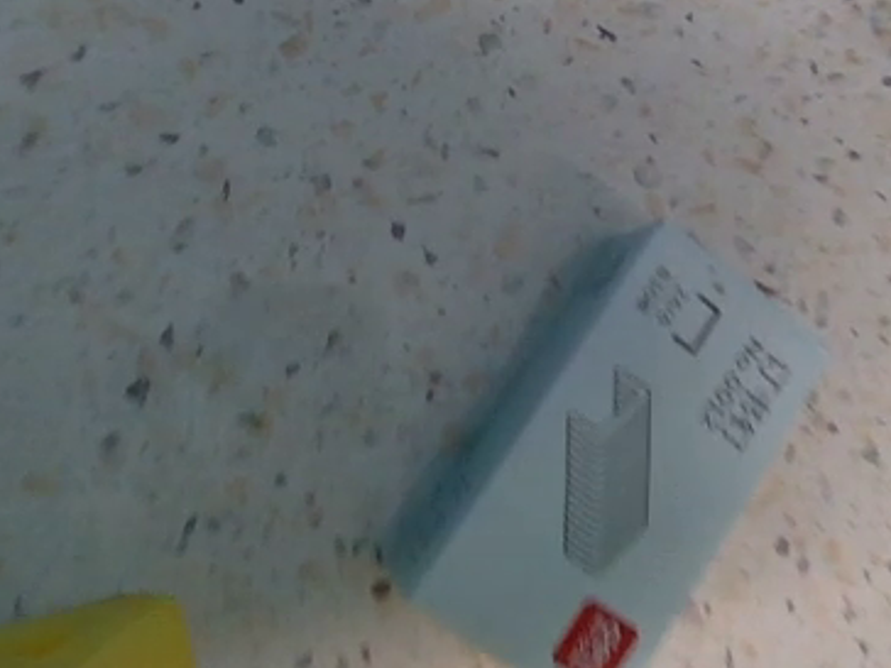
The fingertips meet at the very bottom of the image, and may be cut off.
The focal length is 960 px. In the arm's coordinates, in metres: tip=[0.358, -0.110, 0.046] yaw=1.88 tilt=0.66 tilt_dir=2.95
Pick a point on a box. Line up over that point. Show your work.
Box: pixel (559, 544)
Going straight down, the gripper lands at: (538, 608)
Offset right in the picture ≈ 0.002 m
Offset up in the picture ≈ 0.008 m
Picture right, in the arm's axes = (cos(yaw), sin(yaw)) = (cos(1.88), sin(1.88)) = (-0.304, 0.953)
Picture up, in the arm's axes = (-sin(yaw), cos(yaw)) = (-0.953, -0.304)
Move = offset right × picture right + offset up × picture up = 0.002 × (-0.304, 0.953) + 0.008 × (-0.953, -0.304) = (-0.008, -0.001) m
Goal = tip + move = (0.358, -0.110) + (-0.008, -0.001) = (0.350, -0.111) m
Distance to move = √((-0.008)² + (-0.001)²) = 0.008 m
Lined up before the move (within 0.02 m)? 0.008 < 0.02, so yes
